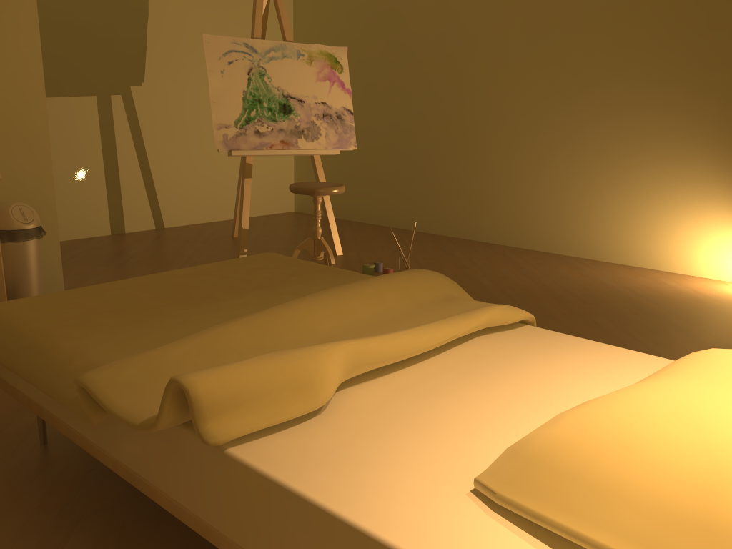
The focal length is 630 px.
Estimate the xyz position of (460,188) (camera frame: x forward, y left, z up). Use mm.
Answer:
(5208, -772, 708)

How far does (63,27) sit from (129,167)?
3.62ft

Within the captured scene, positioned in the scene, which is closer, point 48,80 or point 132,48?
point 48,80

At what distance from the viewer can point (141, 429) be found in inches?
45.1

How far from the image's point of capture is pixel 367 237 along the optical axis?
5.23 m

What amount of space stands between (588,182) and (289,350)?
3.78m

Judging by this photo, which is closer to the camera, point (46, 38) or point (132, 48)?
point (46, 38)

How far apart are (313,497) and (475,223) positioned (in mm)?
4364

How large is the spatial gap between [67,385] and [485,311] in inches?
40.7

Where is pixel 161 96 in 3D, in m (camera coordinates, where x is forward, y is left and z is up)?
(5.22, 1.69, 1.47)

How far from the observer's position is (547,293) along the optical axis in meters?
3.65

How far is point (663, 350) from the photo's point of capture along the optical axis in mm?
2770

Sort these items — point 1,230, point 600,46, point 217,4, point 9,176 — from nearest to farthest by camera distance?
1. point 1,230
2. point 9,176
3. point 600,46
4. point 217,4

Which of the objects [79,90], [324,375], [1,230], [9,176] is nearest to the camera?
[324,375]

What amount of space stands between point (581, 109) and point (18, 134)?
3.52m

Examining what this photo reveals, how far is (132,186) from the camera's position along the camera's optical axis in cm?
517

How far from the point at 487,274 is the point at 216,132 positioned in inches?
76.1

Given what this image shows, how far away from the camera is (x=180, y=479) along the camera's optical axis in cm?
124

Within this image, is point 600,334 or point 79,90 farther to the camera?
point 79,90

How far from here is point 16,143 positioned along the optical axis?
3.16 metres

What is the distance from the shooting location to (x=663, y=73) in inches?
160

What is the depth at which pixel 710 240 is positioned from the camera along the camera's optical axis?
405 cm

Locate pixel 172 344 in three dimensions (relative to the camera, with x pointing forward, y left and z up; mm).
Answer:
(1361, 415, -150)
